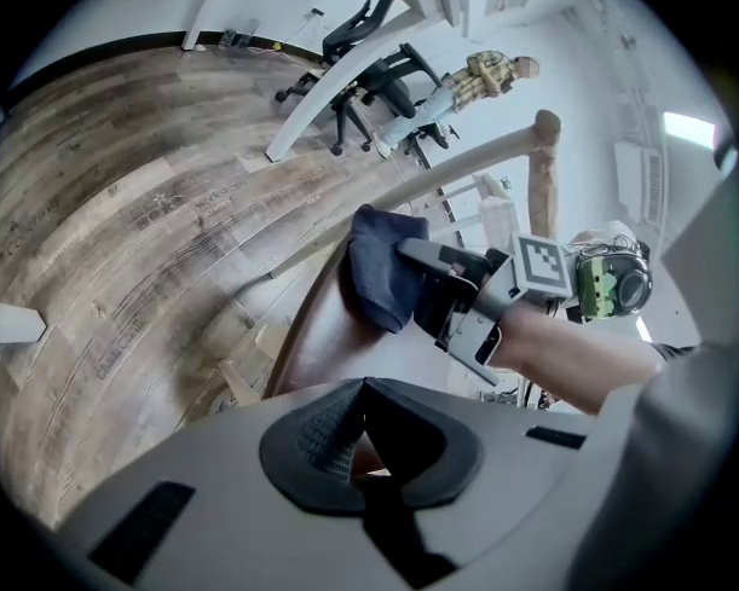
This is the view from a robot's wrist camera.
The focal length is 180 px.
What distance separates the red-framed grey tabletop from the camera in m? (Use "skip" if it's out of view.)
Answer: skip
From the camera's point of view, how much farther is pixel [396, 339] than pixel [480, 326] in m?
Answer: 0.091 meters
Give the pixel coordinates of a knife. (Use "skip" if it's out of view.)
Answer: skip
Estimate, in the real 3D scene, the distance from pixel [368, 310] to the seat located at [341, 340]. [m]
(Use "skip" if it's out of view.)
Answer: 0.046 meters
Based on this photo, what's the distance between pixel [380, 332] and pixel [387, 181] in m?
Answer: 1.383 meters
